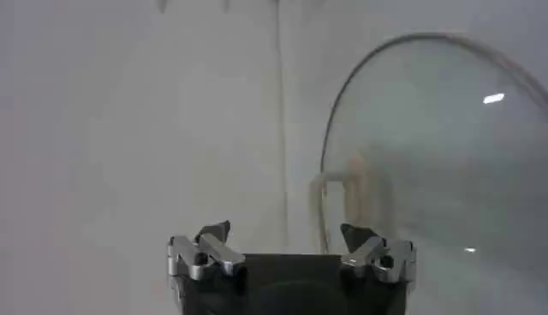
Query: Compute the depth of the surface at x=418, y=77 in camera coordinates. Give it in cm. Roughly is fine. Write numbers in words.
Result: twenty-one centimetres
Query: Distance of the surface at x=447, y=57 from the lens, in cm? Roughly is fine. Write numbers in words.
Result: eighteen centimetres
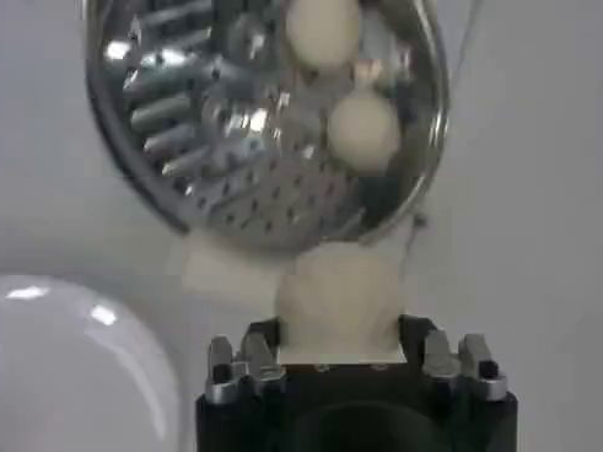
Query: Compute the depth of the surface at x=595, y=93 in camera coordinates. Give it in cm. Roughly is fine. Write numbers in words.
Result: sixty-five centimetres
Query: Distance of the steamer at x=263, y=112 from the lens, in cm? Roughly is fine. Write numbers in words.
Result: thirty-eight centimetres
